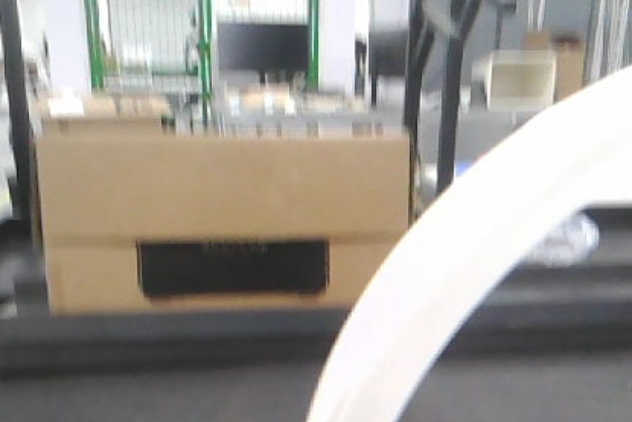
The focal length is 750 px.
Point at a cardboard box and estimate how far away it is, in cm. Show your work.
Pixel: (114, 188)
Edge pixels: (41, 189), (409, 183)
Apparent size = sqrt((409 - 41)**2 + (189 - 183)**2) = 368 px
True size ~ 46.1 cm
Distance = focal length * true size / apparent size = 750 * 46.1 / 368 = 94.0 cm
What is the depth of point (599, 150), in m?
0.087
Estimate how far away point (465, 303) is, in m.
0.088
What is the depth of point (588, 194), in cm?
9.0
